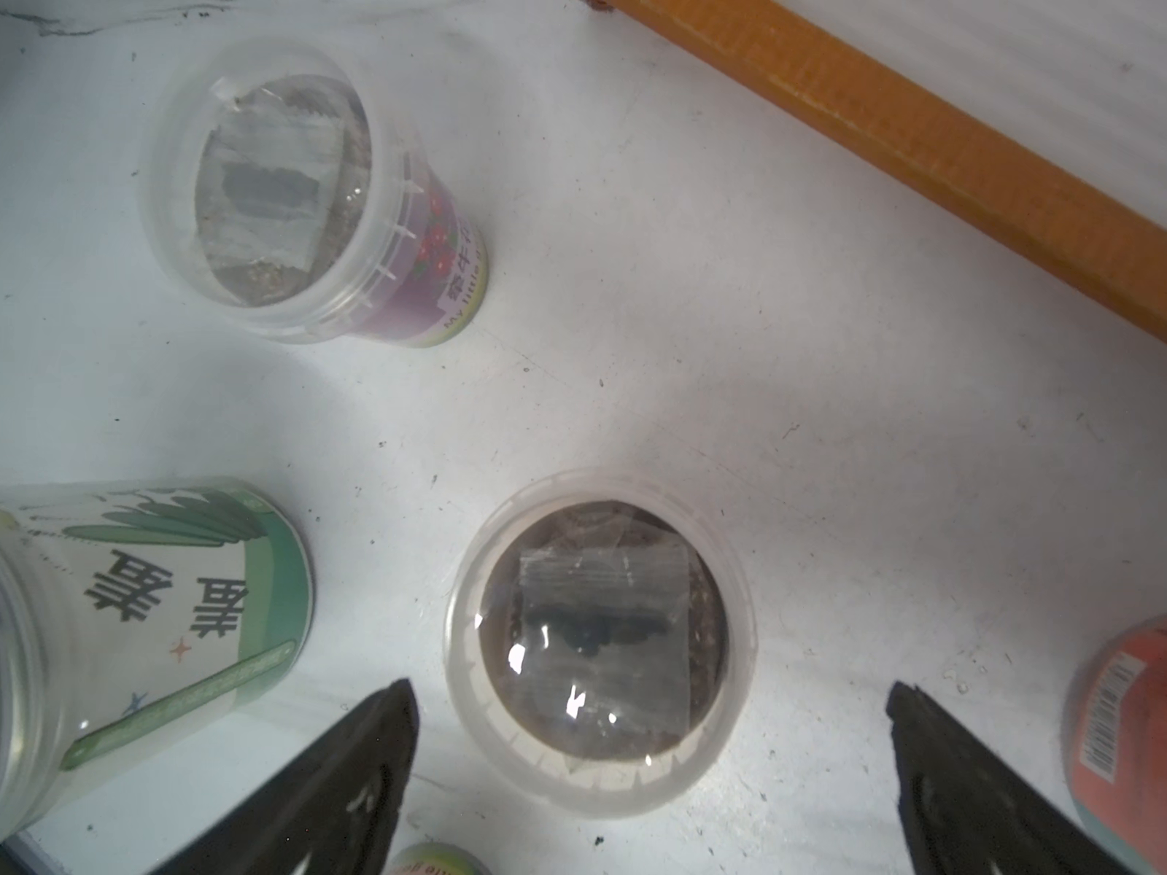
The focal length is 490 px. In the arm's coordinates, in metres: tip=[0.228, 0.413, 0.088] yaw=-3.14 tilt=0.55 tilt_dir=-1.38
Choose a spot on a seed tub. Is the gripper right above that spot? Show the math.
Seed tub: at (601, 644)
Spot straight below the gripper: (656, 696)
Gap right in the image ≈ -0.012 m
Gap up in the image ≈ 0.009 m
Image right, in the arm's axes = (cos(yaw), sin(yaw)) = (cos(-3.14), sin(-3.14)) = (-1.000, -0.002)
Image up, in the arm's axes = (-sin(yaw), cos(yaw)) = (0.002, -1.000)
Move = gap right * image right + gap up * image up = -0.012 * (-1.000, -0.002) + 0.009 * (0.002, -1.000) = (0.012, -0.009) m
Goal = tip + move = (0.228, 0.413) + (0.012, -0.009) = (0.240, 0.404) m
Length of the move = sqrt(0.012^2 + (-0.009)^2) = 0.015 m
Lined up (within 0.02 m)? 0.015 < 0.02, so yes
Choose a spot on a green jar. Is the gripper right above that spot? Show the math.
Green jar: at (120, 644)
Spot straight below the gripper: (656, 696)
Gap right in the image ≈ -0.139 m
Gap up in the image ≈ 0.002 m
Image right, in the arm's axes = (cos(yaw), sin(yaw)) = (cos(-3.14), sin(-3.14)) = (-1.000, -0.002)
Image up, in the arm's axes = (-sin(yaw), cos(yaw)) = (0.002, -1.000)
Move = gap right * image right + gap up * image up = -0.139 * (-1.000, -0.002) + 0.002 * (0.002, -1.000) = (0.139, -0.002) m
Goal = tip + move = (0.228, 0.413) + (0.139, -0.002) = (0.367, 0.411) m
Length of the move = sqrt(0.139^2 + (-0.002)^2) = 0.139 m
Lined up (within 0.02 m)? 0.139 >= 0.02, so no
